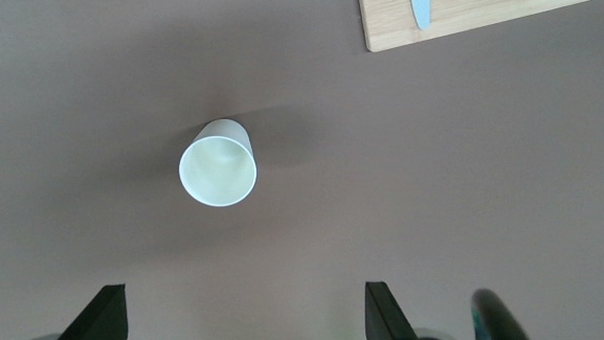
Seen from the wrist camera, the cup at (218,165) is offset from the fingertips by 4.8 cm to the left.
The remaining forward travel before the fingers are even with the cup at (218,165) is 30.2 cm.
